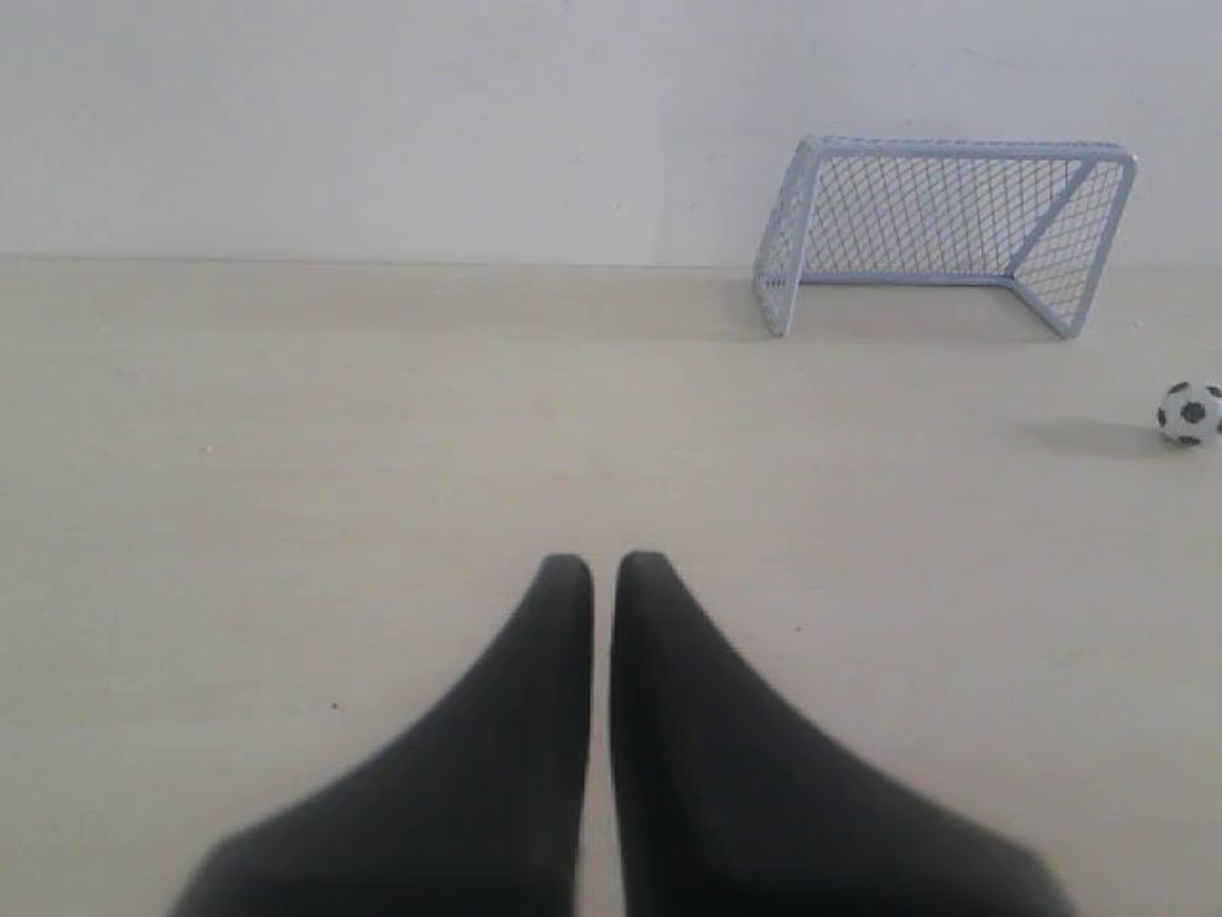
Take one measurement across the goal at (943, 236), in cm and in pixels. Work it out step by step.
Real size ≈ 22.7 cm
Opposite edges: (763, 235), (1114, 237)
Apparent size = √((1114 − 763)² + (237 − 235)²) = 351 px
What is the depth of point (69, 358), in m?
0.565
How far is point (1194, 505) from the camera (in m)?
0.469
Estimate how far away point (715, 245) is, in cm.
71.3
